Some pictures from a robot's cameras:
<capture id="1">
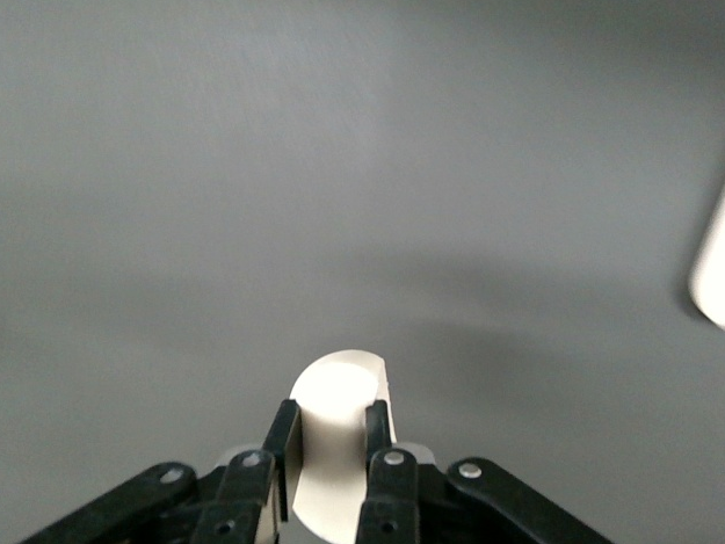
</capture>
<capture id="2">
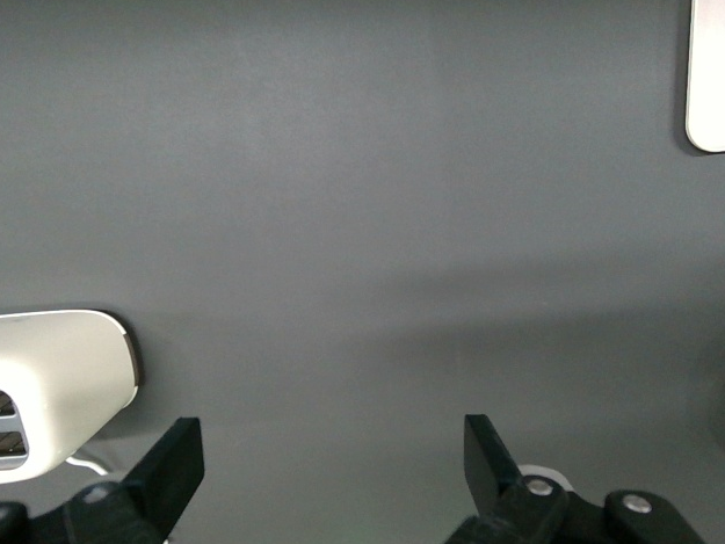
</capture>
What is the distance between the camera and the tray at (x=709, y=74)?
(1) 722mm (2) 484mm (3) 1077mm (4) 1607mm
(2)
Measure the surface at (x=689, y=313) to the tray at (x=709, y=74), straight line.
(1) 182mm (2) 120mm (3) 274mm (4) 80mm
(3)
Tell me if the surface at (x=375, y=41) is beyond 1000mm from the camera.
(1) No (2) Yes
(1)
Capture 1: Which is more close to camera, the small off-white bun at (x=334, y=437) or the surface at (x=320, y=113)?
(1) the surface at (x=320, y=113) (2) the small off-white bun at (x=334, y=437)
(2)
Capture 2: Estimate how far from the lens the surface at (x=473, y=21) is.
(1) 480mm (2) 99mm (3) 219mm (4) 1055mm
(1)
